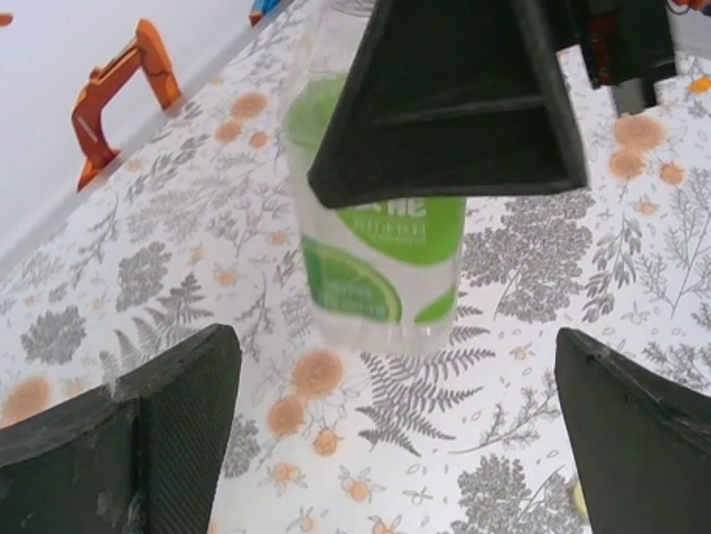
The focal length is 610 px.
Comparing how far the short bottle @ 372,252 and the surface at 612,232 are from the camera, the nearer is the short bottle @ 372,252.
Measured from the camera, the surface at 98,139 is 68 centimeters away.
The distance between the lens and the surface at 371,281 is 21 centimeters.
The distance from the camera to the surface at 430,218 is 19 centimeters.
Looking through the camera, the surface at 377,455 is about 45 centimeters away.
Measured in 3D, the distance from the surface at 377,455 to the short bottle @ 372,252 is 28 centimeters.
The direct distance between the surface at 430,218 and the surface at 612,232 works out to 37 centimeters.
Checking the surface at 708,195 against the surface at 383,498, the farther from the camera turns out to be the surface at 708,195.
